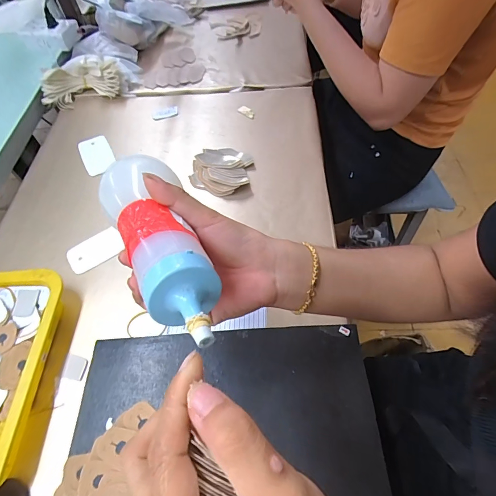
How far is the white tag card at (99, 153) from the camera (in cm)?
61.9
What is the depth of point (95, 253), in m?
0.493
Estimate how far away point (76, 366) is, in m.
0.399
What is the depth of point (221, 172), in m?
0.556
